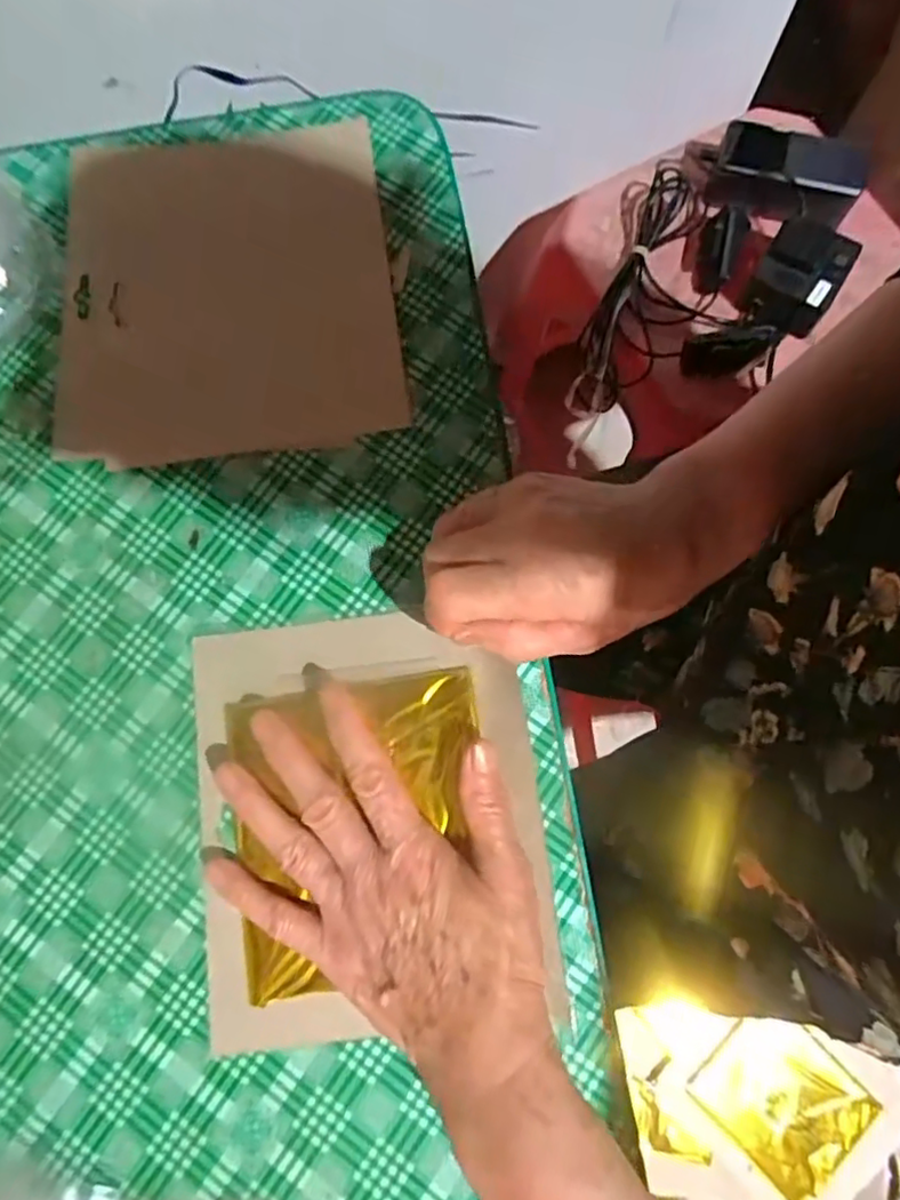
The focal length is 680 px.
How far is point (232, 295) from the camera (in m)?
0.379
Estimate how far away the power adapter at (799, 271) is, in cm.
59.9
